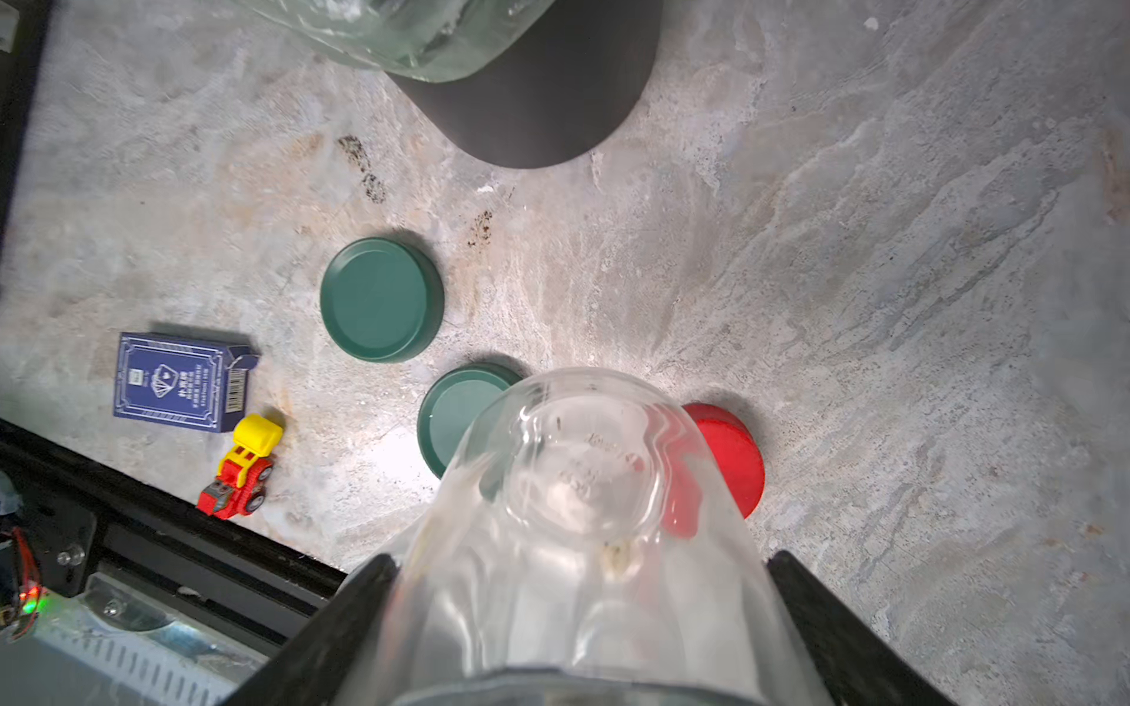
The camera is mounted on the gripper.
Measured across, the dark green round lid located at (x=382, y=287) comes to 8.3cm.
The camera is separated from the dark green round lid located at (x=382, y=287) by 27.2cm.
